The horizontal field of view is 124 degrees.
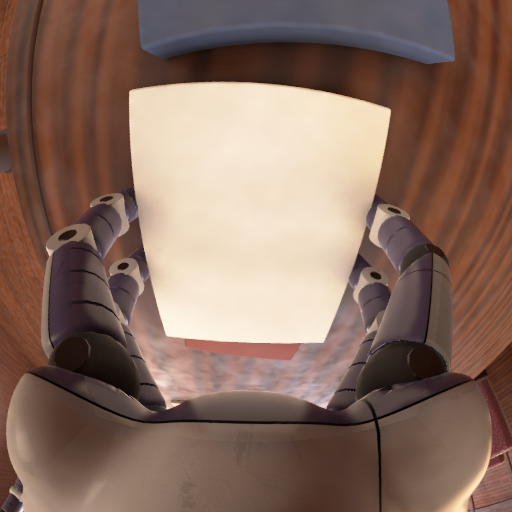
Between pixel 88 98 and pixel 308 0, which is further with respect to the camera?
pixel 88 98

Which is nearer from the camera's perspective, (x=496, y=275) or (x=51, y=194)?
(x=51, y=194)

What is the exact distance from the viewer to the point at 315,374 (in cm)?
36.6

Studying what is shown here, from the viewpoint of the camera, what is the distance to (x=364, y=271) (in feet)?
0.609

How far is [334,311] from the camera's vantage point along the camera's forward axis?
224 mm

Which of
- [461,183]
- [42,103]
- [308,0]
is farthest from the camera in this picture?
[461,183]

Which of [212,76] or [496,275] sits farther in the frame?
[496,275]

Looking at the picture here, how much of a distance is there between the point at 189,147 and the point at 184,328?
17.8cm

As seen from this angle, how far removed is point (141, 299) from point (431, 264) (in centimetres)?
28.5

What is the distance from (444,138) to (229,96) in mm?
197

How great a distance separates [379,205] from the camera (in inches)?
6.05

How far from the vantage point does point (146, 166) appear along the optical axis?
0.146 metres

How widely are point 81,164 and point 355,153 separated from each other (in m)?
0.234

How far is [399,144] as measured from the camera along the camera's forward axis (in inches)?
6.42

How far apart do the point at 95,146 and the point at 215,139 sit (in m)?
0.121

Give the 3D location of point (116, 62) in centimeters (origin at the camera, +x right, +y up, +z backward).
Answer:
(-11.2, 15.6, -12.2)

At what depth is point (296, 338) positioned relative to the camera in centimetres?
24.5

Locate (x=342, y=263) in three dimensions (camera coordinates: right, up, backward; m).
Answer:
(0.073, -0.006, -0.192)

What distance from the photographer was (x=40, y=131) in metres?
0.142

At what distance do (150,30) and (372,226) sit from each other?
20.3 cm

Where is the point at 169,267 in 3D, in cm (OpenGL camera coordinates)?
(-7.3, -1.0, -19.2)

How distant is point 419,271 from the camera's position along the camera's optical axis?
0.284 feet

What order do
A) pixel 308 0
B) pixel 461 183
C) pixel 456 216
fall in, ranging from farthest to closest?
pixel 456 216 → pixel 461 183 → pixel 308 0
